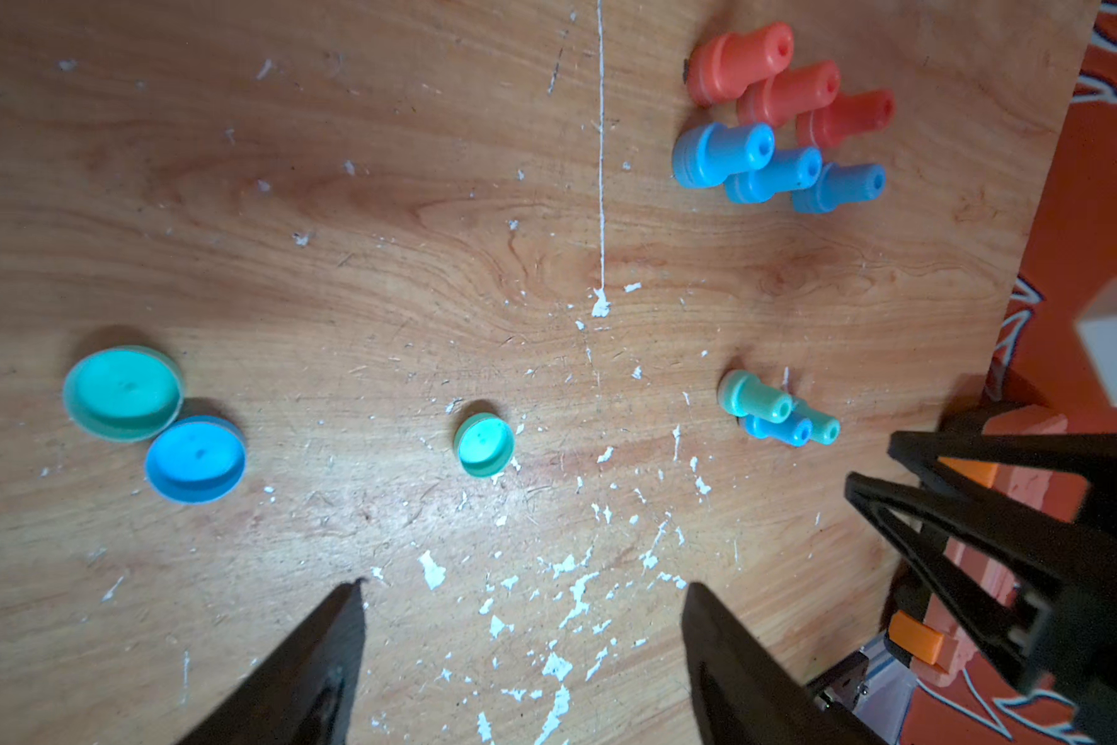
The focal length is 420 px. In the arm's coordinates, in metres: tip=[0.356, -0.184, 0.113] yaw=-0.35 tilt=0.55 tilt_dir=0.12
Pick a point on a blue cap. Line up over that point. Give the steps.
Blue cap: pixel (199, 453)
Going straight down, the gripper lands at: (410, 445)
Gap right in the picture: about -0.070 m
Gap up in the picture: about 0.012 m
Picture right, in the arm's axes = (cos(yaw), sin(yaw)) = (cos(-0.35), sin(-0.35)) = (0.939, -0.343)
Picture up, in the arm's axes = (-sin(yaw), cos(yaw)) = (0.343, 0.939)
Move = gap right * picture right + gap up * picture up = -0.070 * (0.939, -0.343) + 0.012 * (0.343, 0.939) = (-0.062, 0.035) m
Goal = tip + move = (0.356, -0.184) + (-0.062, 0.035) = (0.294, -0.149) m
Length of the move = sqrt((-0.062)^2 + 0.035^2) = 0.071 m
Lined up before moving (within 0.02 m)? 0.071 >= 0.02, so no
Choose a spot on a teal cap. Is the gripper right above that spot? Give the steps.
Teal cap: pixel (123, 387)
Going straight down, the gripper lands at: (410, 445)
Gap right in the picture: about -0.085 m
Gap up in the picture: about 0.036 m
Picture right, in the arm's axes = (cos(yaw), sin(yaw)) = (cos(-0.35), sin(-0.35)) = (0.939, -0.343)
Picture up, in the arm's axes = (-sin(yaw), cos(yaw)) = (0.343, 0.939)
Move = gap right * picture right + gap up * picture up = -0.085 * (0.939, -0.343) + 0.036 * (0.343, 0.939) = (-0.067, 0.063) m
Goal = tip + move = (0.356, -0.184) + (-0.067, 0.063) = (0.289, -0.121) m
Length of the move = sqrt((-0.067)^2 + 0.063^2) = 0.092 m
Lined up (within 0.02 m)? 0.092 >= 0.02, so no
